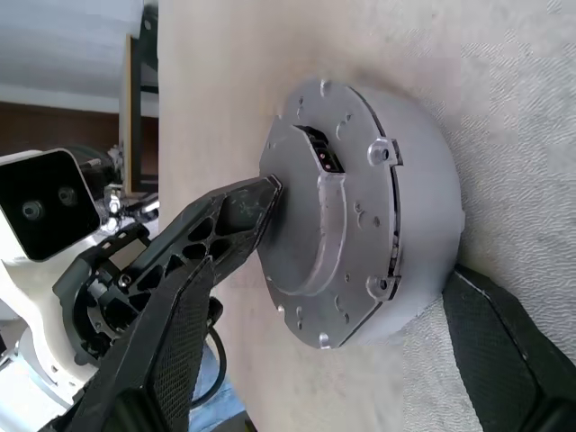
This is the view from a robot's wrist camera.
[request] Give the depth of the lid located at 359,206 relative to the camera.
(1) 0.092 m
(2) 0.033 m
(3) 0.055 m
[reply] 1
[request] Distance between the housing located at 414,180 and the surface at 574,256 please
(1) 0.039 m
(2) 0.081 m
(3) 0.019 m
(4) 0.009 m
[reply] 1
[request] the depth at the surface at 395,358?
(1) 0.121 m
(2) 0.021 m
(3) 0.067 m
(4) 0.037 m
[reply] 1
[request] Based on this photo, what's the distance between the lid located at 359,206 and the surface at 327,254?
[reply] 0.019 m.
[request] Need depth of the housing located at 414,180 from the camera.
(1) 0.140 m
(2) 0.049 m
(3) 0.029 m
(4) 0.082 m
[reply] 4
[request] the depth at the surface at 481,211?
(1) 0.068 m
(2) 0.096 m
[reply] 2
[request] For this image, is the surface at 327,254 less than 0.04 m away from the camera?
(1) Yes
(2) No
[reply] 2
